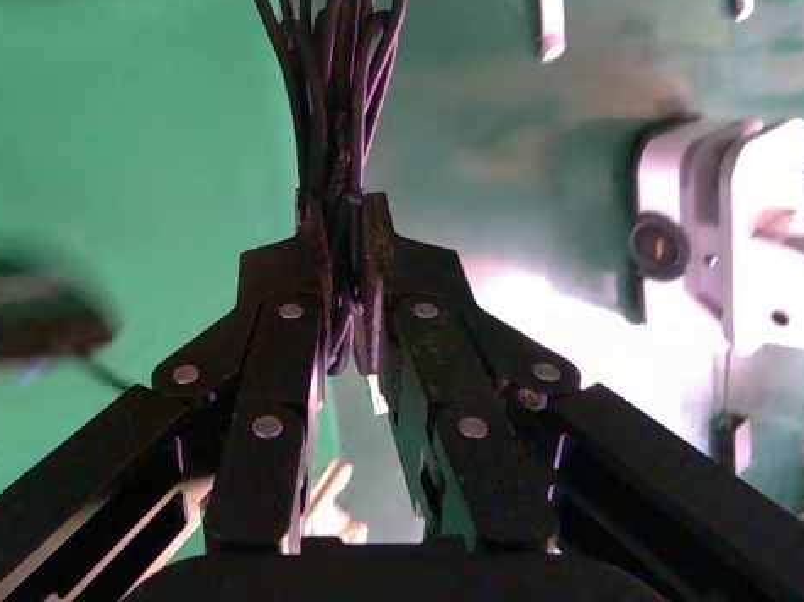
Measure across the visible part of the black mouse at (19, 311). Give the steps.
True size ≈ 6.4 cm
Opposite edges: (11, 366), (29, 248)
Size in the image = √((29 - 11)² + (366 - 248)²) = 119 px
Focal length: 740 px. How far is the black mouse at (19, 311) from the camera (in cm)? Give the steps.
Depth = focal length · true size / size in the image = 740 · 6.4 / 119 = 39.8 cm
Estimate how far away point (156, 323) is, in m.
0.437
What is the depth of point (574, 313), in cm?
66.1
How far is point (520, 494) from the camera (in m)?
0.077
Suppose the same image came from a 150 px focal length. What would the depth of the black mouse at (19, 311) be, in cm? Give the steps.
Depth = focal length · true size / size in the image = 150 · 6.4 / 119 = 8.1 cm
